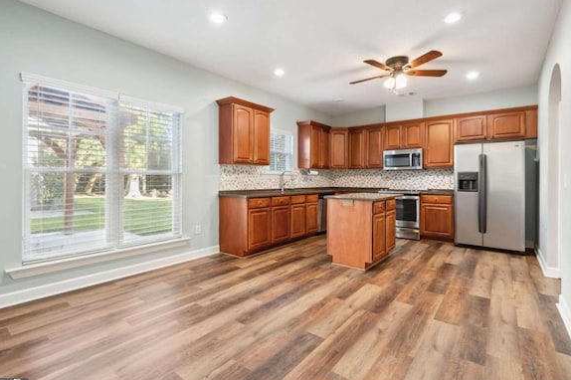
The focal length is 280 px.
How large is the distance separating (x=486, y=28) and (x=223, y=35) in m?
2.96

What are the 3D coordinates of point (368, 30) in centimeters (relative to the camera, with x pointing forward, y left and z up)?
(318, -94, 181)

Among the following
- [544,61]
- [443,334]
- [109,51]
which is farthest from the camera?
[544,61]

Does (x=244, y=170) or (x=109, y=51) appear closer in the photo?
(x=109, y=51)

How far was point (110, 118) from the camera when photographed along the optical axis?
3339 mm

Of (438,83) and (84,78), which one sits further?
(438,83)

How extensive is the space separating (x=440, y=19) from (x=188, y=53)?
9.96 feet

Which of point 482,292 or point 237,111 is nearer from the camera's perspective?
point 482,292

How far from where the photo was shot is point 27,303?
268cm

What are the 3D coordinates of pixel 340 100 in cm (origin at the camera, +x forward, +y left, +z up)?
(614, -120, 194)

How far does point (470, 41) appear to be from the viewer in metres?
3.41

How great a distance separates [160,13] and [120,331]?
2972mm

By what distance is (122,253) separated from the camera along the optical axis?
340 centimetres

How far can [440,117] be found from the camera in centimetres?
558

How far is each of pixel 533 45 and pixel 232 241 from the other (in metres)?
4.76

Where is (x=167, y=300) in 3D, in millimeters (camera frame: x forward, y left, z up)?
(2733, 1137, -1069)

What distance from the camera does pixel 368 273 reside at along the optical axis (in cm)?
353

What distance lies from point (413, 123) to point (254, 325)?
17.3ft

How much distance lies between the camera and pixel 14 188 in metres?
2.66

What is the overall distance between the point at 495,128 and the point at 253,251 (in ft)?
15.7

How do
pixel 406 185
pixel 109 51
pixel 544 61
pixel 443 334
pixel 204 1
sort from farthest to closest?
pixel 406 185 > pixel 544 61 > pixel 109 51 > pixel 204 1 > pixel 443 334

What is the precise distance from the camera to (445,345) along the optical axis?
2006mm

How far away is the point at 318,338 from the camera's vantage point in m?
2.09
